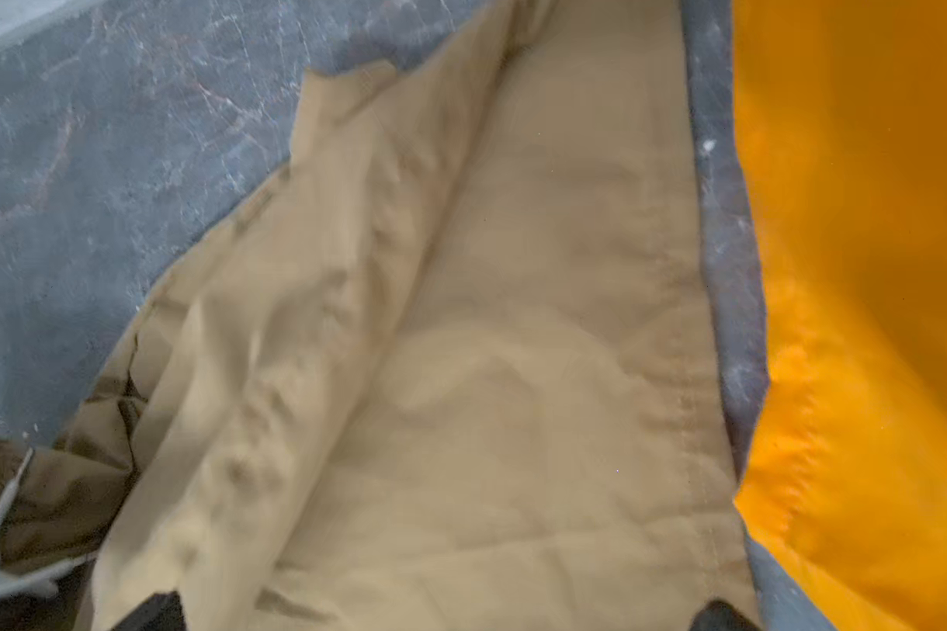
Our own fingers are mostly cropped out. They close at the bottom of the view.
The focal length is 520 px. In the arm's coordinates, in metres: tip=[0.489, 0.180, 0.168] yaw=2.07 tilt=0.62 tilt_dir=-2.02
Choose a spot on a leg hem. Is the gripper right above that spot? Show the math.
Leg hem: at (708, 423)
Where the gripper would land: (567, 453)
Offset right in the picture: about 0.056 m
Offset up in the picture: about 0.014 m
Picture right, in the arm's axes = (cos(yaw), sin(yaw)) = (cos(2.07), sin(2.07)) = (-0.479, 0.878)
Picture up, in the arm's axes = (-sin(yaw), cos(yaw)) = (-0.878, -0.479)
Move = offset right * picture right + offset up * picture up = 0.056 * (-0.479, 0.878) + 0.014 * (-0.878, -0.479) = (-0.039, 0.042) m
Goal = tip + move = (0.489, 0.180) + (-0.039, 0.042) = (0.450, 0.222) m
Length of the move = sqrt((-0.039)^2 + 0.042^2) = 0.057 m
Lined up (within 0.02 m)? 0.057 >= 0.02, so no
